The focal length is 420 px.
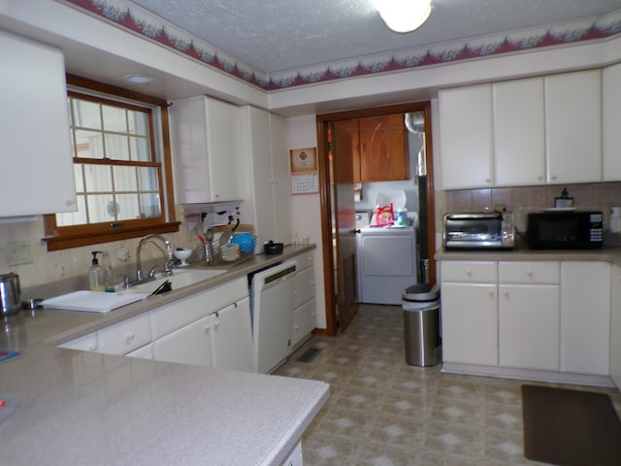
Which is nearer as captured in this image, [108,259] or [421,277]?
[108,259]

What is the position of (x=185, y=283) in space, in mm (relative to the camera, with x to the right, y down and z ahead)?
(-799, 327, 2680)

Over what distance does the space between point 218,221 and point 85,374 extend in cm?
228

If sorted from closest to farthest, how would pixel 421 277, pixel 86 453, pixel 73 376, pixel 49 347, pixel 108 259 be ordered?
pixel 86 453
pixel 73 376
pixel 49 347
pixel 108 259
pixel 421 277

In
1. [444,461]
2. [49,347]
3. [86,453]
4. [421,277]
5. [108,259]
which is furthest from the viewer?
[421,277]

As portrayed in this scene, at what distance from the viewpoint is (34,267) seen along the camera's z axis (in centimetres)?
206

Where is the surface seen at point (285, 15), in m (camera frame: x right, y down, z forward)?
(-0.14, -1.21, 2.33)

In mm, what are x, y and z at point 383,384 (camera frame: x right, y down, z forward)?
(501, 1039, 2859)

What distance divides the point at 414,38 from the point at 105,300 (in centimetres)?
246

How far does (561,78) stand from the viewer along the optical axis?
9.16 ft

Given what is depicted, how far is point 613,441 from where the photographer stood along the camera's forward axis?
6.89ft

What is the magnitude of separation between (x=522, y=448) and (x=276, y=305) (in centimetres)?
171

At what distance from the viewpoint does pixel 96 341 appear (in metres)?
1.69

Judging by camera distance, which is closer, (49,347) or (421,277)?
(49,347)

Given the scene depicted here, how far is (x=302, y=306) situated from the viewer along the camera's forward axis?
3607 millimetres

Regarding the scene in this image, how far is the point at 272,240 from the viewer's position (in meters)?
3.59

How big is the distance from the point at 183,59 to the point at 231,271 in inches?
51.4

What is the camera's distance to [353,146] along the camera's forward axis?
508 cm

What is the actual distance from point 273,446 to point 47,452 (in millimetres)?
418

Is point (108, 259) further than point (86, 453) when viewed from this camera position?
Yes

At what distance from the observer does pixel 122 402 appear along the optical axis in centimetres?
96

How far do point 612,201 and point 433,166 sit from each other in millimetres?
1286

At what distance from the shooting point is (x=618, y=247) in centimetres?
288
